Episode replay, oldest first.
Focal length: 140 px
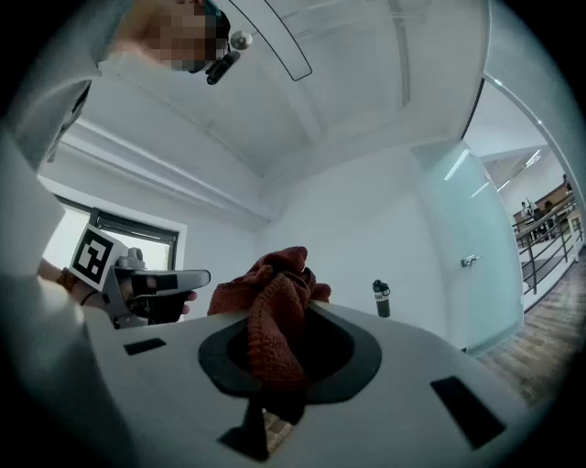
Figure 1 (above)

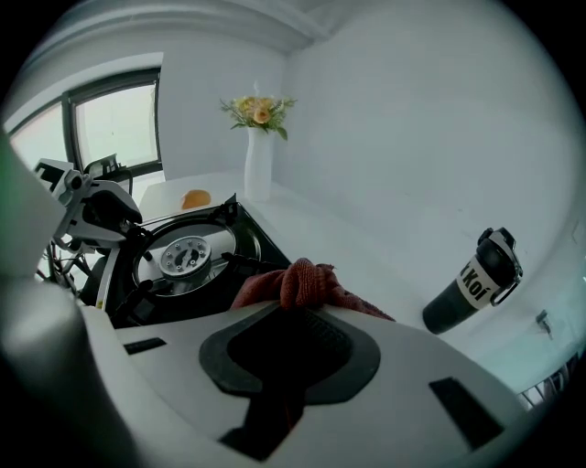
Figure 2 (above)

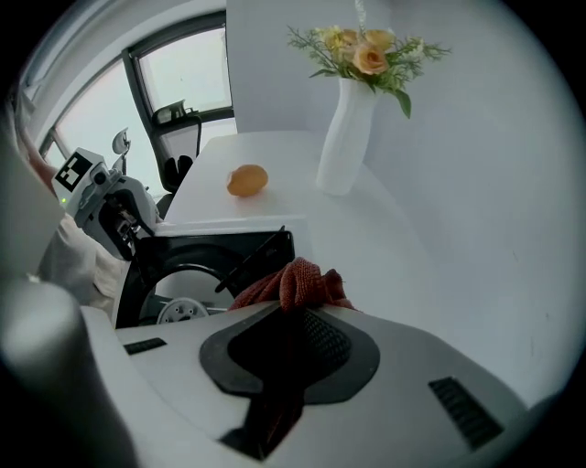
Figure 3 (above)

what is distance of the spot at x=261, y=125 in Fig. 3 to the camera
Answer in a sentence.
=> The photo places the spot at x=261, y=125 in Fig. 3 at a depth of 0.88 m.
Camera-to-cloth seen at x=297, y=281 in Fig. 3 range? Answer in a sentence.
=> The camera sees the cloth seen at x=297, y=281 in Fig. 3 at a depth of 0.10 m.
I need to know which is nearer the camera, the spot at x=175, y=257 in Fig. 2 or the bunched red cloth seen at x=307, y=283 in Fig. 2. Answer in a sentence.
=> Looking at the spot at x=175, y=257 in Fig. 2 and the bunched red cloth seen at x=307, y=283 in Fig. 2, what sits nearer the lens is the bunched red cloth seen at x=307, y=283 in Fig. 2.
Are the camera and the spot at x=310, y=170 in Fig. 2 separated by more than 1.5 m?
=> No.
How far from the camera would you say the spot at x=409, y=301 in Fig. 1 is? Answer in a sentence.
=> The depth of the spot at x=409, y=301 in Fig. 1 is 0.97 m.
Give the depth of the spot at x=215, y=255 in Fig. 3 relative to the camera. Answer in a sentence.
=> From where the picture was taken, the spot at x=215, y=255 in Fig. 3 is about 0.13 m away.
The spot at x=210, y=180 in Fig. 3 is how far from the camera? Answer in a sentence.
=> Looking through the camera, the spot at x=210, y=180 in Fig. 3 is about 0.34 m away.
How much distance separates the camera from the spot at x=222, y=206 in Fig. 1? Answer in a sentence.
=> The distance between the camera and the spot at x=222, y=206 in Fig. 1 comes out to 1.40 m.
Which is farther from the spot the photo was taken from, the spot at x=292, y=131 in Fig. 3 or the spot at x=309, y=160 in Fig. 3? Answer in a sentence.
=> Of the spot at x=292, y=131 in Fig. 3 and the spot at x=309, y=160 in Fig. 3, the one with the larger depth is the spot at x=292, y=131 in Fig. 3.
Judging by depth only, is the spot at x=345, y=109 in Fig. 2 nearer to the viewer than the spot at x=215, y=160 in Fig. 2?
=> Yes.
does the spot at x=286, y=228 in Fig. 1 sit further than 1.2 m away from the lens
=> Yes.
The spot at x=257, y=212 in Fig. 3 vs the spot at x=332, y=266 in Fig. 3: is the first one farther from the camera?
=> Yes.
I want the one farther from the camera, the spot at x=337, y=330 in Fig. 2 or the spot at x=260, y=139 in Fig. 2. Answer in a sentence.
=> Between the spot at x=337, y=330 in Fig. 2 and the spot at x=260, y=139 in Fig. 2, the greater distance from the camera belongs to the spot at x=260, y=139 in Fig. 2.
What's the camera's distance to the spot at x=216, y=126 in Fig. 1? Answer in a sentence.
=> The photo places the spot at x=216, y=126 in Fig. 1 at a depth of 1.64 m.
